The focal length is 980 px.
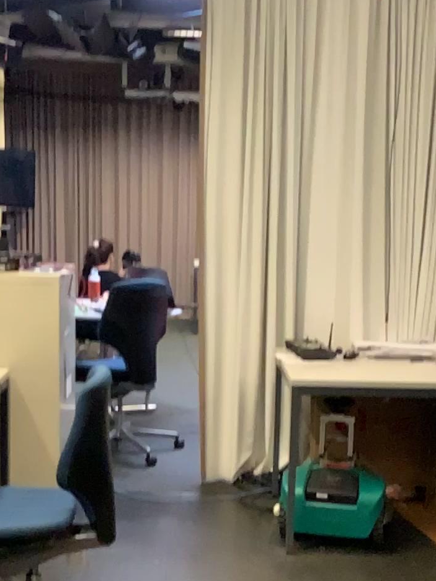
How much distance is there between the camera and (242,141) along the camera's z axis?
4776 millimetres

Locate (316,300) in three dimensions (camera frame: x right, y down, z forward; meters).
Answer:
(0.50, 0.05, 4.92)

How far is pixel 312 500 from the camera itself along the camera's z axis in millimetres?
4142

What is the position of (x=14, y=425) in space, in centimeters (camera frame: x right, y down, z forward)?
(-85, 57, 413)

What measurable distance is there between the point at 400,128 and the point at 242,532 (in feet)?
6.79

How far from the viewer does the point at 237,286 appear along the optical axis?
191 inches

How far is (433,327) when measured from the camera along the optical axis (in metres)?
4.89

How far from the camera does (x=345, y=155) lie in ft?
15.8

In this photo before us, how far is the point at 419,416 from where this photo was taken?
4860 mm

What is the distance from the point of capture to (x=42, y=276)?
161 inches

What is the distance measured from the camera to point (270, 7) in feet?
15.5

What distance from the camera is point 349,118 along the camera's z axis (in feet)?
15.7

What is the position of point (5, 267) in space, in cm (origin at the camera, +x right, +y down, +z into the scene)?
(-95, -10, 443)
